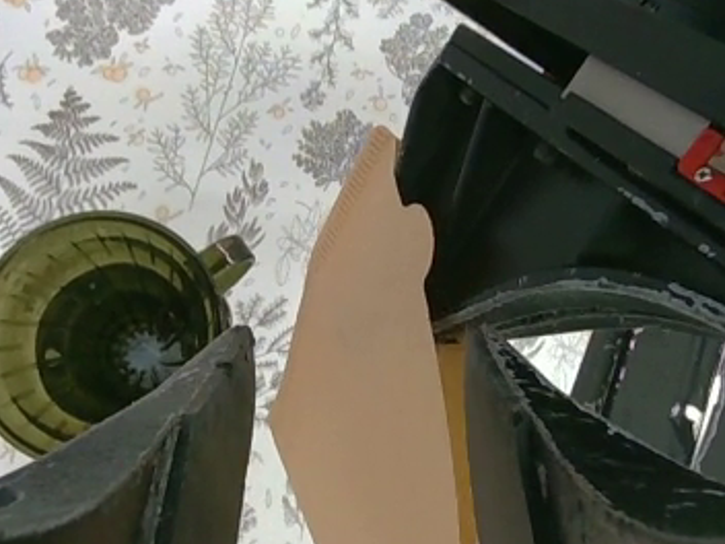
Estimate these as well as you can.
Suppose the robot spins its wrist half a turn around the camera's viewing axis. Would the coffee filter then appear left or right of the dripper? Answer in JSON. Answer: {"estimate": "left"}
To slide the dripper to the horizontal centre of the photo, which way should it move, left or right? Answer in JSON. Answer: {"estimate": "right"}
Considering only the coffee filter and the dripper, is the coffee filter in the background or the foreground? Answer in JSON. Answer: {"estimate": "the foreground"}
If the camera may only move in a straight line, which of the coffee filter or the dripper is the shorter trip to bump? Answer in JSON. Answer: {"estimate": "the coffee filter"}
